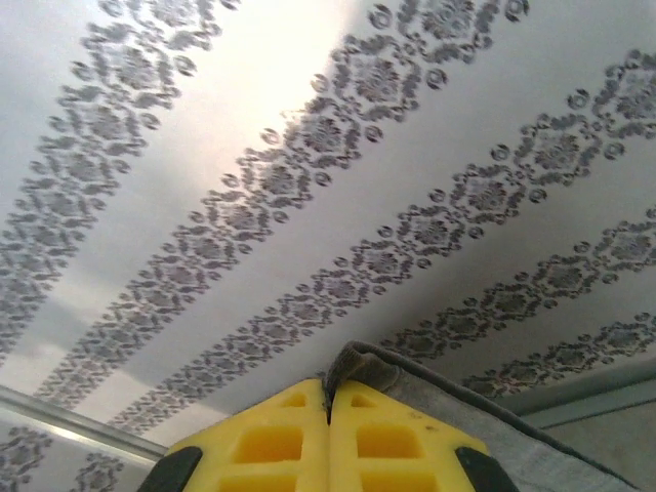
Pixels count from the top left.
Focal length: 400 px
Depth difference? the surface at x=561, y=383 vs. the surface at x=403, y=267. -> Roughly 113 millimeters.
Depth difference? the surface at x=171, y=208 vs. the surface at x=444, y=452. -> Roughly 317 millimeters.
Depth difference? the surface at x=399, y=207 vs. the surface at x=216, y=14. -> Roughly 92 millimeters.
How far is the surface at x=540, y=189 from the surface at x=216, y=14? -> It's about 275 millimeters.
Q: distance between the surface at x=444, y=452 and the surface at x=561, y=383? -> Best guess: 553 millimeters.
